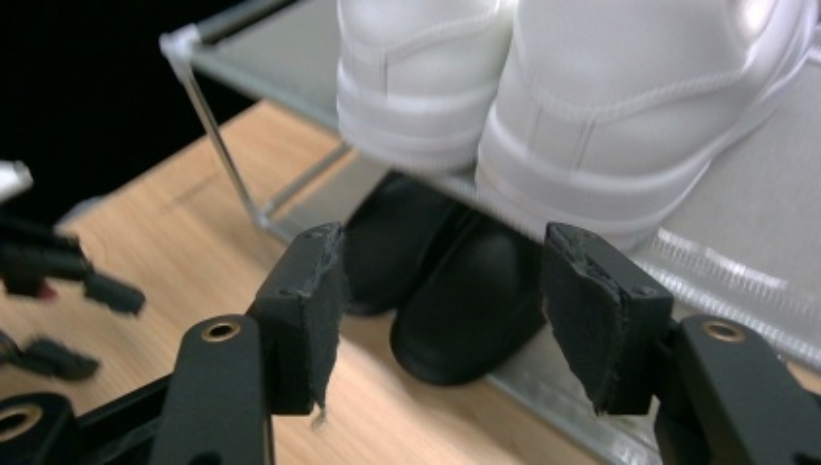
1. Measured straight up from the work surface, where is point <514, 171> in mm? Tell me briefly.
It's 212 millimeters up.
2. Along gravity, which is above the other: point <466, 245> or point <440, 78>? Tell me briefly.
It's point <440, 78>.
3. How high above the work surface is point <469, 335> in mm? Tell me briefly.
Its height is 36 millimeters.
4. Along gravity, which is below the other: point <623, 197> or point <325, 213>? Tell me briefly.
It's point <325, 213>.
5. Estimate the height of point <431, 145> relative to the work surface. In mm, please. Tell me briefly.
It's 213 millimeters up.
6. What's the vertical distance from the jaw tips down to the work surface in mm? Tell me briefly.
I'd estimate 248 millimeters.
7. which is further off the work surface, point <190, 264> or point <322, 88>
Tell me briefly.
It's point <322, 88>.
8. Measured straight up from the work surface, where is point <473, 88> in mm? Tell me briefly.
It's 238 millimeters up.
